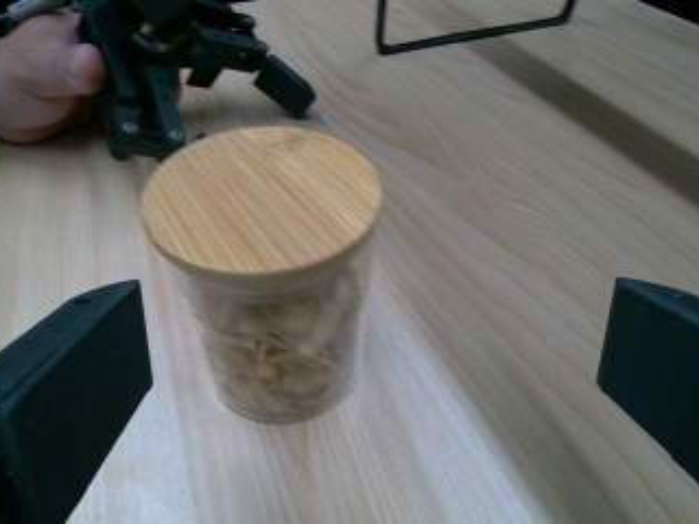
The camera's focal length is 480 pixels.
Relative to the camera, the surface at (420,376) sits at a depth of 22 centimeters.
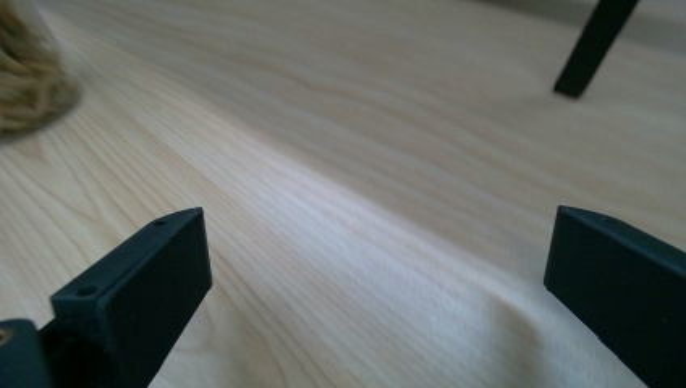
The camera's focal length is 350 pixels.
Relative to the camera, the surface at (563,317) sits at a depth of 14 centimeters.
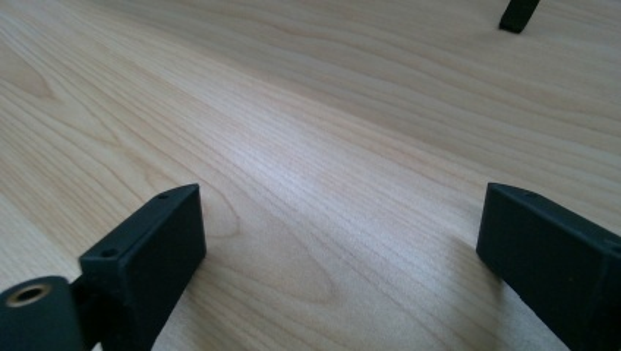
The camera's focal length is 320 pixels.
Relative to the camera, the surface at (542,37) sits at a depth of 24 centimeters.
